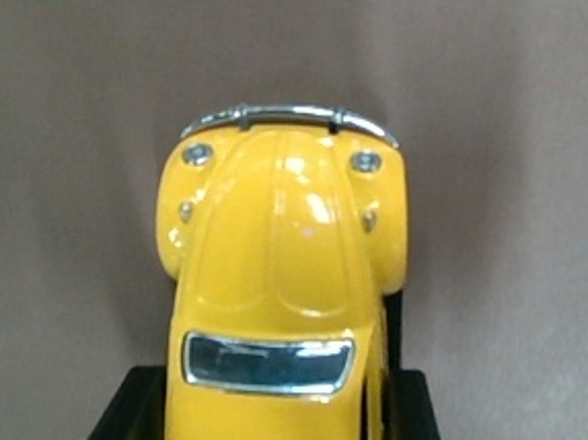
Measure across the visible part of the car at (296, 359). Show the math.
Actual size ≈ 3.8 cm
Opposite edges: (169, 359), (387, 359)
Apparent size = 387 − 169 = 218 px
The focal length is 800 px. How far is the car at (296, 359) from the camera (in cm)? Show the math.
Depth = focal length × actual size ÷ apparent size = 800 × 3.8 ÷ 218 = 13.9 cm
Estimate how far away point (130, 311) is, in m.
0.17
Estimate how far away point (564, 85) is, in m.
0.16
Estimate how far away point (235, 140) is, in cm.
14.4
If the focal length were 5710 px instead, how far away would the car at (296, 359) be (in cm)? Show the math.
Depth = focal length × actual size ÷ apparent size = 5710 × 3.8 ÷ 218 = 99.5 cm
